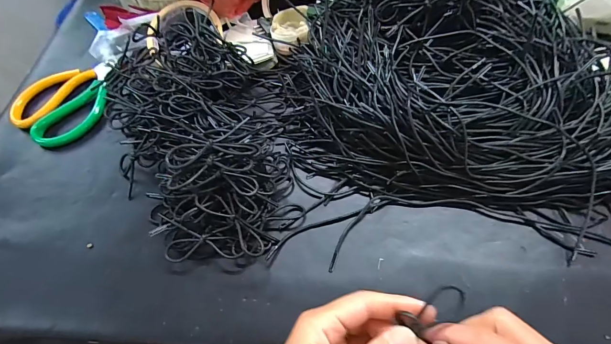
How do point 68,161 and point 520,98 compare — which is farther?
point 68,161

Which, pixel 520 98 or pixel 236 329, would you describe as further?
pixel 520 98

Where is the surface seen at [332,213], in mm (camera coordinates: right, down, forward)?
(26, 39, 300)

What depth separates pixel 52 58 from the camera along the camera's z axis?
43.5 centimetres

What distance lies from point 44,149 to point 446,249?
42.5cm

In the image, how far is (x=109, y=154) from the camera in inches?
13.52

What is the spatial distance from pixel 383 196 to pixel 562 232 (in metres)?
0.16

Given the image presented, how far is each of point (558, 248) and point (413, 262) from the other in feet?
0.40

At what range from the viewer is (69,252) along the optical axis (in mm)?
295

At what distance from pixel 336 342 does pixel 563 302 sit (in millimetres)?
194

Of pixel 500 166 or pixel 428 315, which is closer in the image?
pixel 428 315

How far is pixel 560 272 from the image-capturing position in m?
0.26

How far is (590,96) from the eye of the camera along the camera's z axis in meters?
0.29

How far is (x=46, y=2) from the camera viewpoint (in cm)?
128.9

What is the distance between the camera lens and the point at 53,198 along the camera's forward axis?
33.0cm

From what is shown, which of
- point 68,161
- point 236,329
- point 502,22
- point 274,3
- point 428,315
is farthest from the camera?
point 274,3

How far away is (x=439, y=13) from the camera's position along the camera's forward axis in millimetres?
327

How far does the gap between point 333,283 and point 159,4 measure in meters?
0.41

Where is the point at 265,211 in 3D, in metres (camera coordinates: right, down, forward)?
(-0.036, 0.036, 0.292)

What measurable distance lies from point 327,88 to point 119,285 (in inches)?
10.50

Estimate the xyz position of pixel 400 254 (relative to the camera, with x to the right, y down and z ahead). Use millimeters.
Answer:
(83, 71, 276)

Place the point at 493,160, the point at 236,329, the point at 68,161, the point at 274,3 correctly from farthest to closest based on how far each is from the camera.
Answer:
the point at 274,3 > the point at 68,161 > the point at 493,160 > the point at 236,329

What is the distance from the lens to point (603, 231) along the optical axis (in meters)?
0.28
